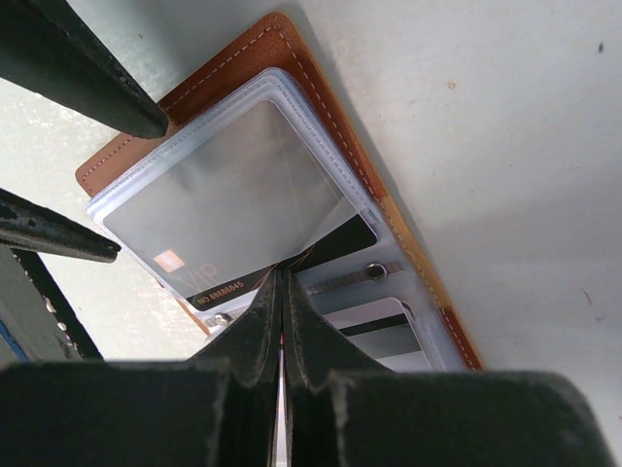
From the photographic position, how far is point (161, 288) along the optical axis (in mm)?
183

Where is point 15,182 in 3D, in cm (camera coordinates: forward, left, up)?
(18.0, 13.4, 2.3)

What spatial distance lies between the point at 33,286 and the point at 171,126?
0.488 ft

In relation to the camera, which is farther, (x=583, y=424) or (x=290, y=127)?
(x=290, y=127)

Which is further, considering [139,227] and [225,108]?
[139,227]

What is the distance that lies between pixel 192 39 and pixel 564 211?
0.113 m

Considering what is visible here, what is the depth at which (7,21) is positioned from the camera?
0.082 meters

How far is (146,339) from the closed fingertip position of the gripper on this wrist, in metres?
0.100

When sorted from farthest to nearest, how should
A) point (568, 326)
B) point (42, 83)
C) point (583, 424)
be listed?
1. point (568, 326)
2. point (42, 83)
3. point (583, 424)

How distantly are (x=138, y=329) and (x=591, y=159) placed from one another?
19.5 centimetres

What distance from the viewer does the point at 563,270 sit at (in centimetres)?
11.9

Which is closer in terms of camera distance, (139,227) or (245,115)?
(245,115)

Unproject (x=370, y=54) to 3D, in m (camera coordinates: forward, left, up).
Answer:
(0.107, -0.015, 0.045)

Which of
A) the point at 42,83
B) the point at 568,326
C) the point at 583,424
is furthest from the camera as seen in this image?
the point at 568,326

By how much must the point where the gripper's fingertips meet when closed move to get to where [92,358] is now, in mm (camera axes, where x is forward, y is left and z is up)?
(87, 117, -56)

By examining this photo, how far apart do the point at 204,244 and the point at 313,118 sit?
0.061 m

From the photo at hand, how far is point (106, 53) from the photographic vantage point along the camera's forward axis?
98mm

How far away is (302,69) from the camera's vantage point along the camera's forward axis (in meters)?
0.111

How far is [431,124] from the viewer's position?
11.1 centimetres

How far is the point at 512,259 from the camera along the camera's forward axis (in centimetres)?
12.3

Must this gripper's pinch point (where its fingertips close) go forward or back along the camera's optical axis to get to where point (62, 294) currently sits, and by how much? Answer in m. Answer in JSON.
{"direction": "forward", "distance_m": 0.065}

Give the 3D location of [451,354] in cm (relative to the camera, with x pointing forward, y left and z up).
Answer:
(13.4, -4.4, -3.8)

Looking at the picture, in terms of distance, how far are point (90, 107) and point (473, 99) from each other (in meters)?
0.099

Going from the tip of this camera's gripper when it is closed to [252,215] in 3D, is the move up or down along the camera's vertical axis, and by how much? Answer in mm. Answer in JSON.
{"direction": "up", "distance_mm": 23}

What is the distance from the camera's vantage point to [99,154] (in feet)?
0.488

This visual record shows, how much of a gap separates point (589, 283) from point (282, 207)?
0.088 metres

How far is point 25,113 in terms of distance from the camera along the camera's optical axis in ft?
0.514
